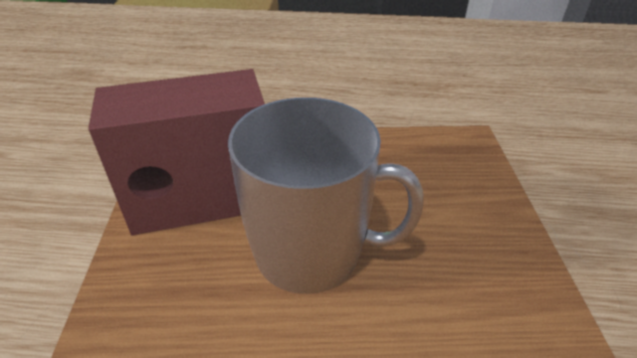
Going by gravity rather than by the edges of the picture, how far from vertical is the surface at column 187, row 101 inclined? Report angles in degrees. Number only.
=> 90
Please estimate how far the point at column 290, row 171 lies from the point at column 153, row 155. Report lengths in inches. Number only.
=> 3.9
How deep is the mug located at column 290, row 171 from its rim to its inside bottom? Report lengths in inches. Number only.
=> 4.1
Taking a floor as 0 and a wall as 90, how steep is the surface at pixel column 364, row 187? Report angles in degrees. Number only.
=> 89
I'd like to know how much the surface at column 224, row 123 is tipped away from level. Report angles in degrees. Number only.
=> 90
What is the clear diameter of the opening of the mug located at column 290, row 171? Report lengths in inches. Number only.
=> 3.5
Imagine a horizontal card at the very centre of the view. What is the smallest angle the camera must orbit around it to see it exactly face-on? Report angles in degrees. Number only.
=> 48
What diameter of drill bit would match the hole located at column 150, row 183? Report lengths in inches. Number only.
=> 1.2
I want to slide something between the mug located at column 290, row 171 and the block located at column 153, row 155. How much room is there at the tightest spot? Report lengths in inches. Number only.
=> 0.2
